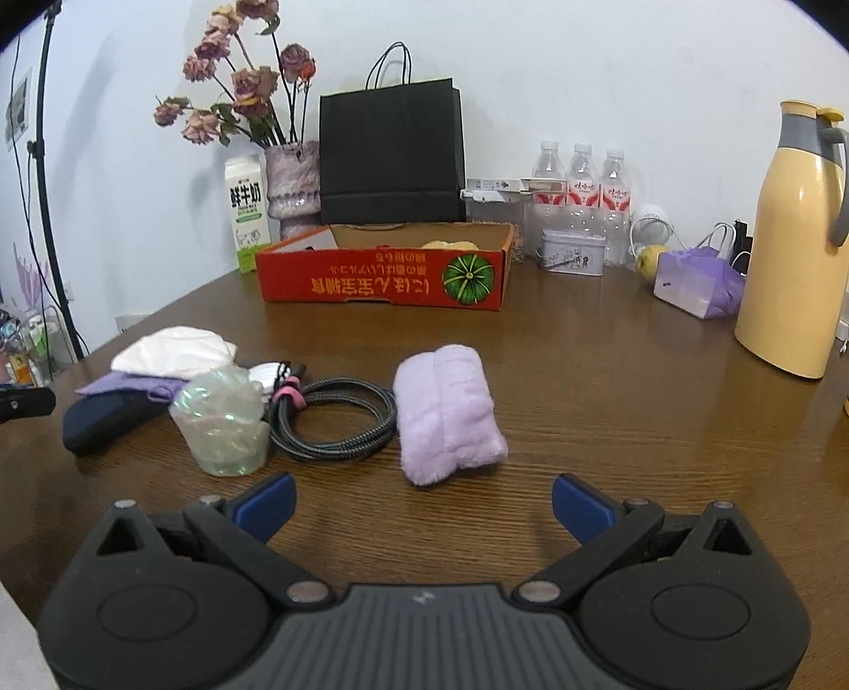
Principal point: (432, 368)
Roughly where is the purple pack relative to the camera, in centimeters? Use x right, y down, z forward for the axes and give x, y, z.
[36.1, -12.9, 41.9]
